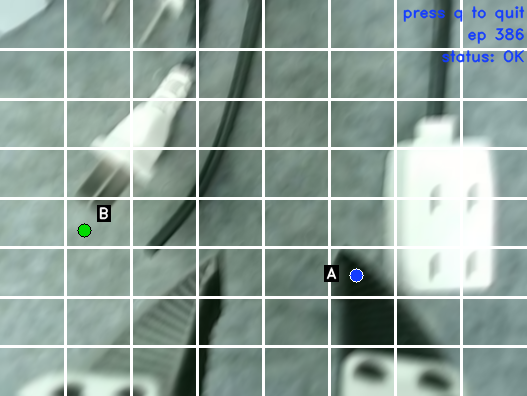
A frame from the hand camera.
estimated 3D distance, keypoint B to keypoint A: 8.3 centimetres
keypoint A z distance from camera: 10.2 centimetres
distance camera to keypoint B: 11.8 centimetres
